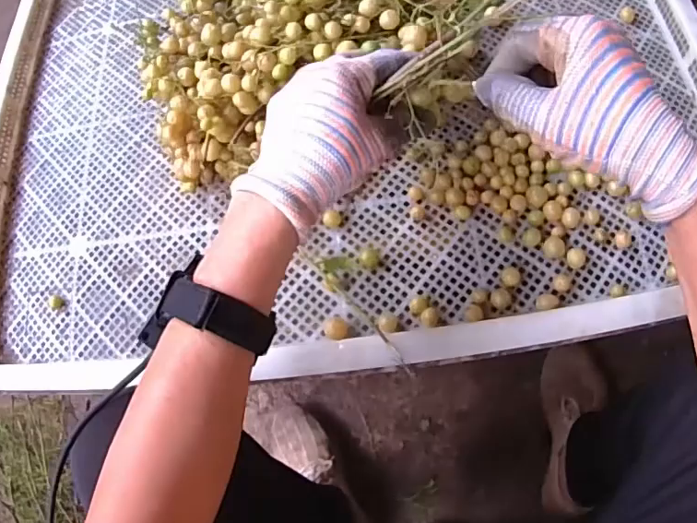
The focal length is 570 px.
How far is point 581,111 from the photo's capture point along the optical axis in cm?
24.6

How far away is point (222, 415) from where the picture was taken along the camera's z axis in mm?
295

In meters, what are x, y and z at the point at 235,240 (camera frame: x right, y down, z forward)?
(-0.063, -0.011, 0.311)

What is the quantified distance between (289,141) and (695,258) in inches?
8.88

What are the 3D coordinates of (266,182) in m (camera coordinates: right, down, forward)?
(-0.045, -0.043, 0.308)

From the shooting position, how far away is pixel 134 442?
26.8cm

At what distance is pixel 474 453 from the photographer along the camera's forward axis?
70.3 centimetres

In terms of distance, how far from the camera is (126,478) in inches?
10.18

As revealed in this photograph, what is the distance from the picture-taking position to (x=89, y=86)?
1.920 feet

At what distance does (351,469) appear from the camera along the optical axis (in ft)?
2.371

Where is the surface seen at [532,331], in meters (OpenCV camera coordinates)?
(0.135, 0.053, 0.404)

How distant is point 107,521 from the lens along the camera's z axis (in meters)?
0.248

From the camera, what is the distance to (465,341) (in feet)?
1.344
